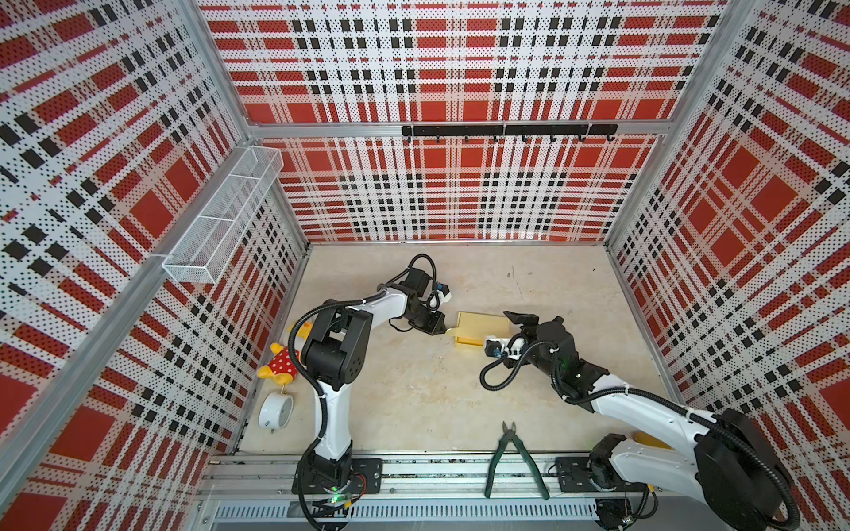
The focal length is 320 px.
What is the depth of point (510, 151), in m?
0.991
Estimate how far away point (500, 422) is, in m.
0.826
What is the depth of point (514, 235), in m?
1.272
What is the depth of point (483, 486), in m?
0.737
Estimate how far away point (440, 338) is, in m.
0.981
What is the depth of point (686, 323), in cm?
88.8
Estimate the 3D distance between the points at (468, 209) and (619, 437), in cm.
81.7
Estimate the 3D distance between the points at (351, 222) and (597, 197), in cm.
89.1
